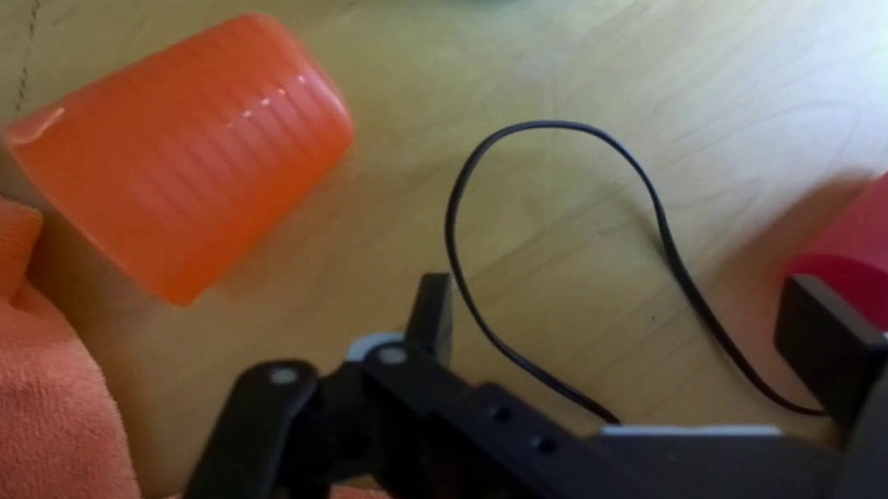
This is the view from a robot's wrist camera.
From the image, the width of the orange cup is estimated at 86 millimetres.
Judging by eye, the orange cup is 179 millimetres from the camera.
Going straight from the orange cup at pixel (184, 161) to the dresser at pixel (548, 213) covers 142 millimetres.
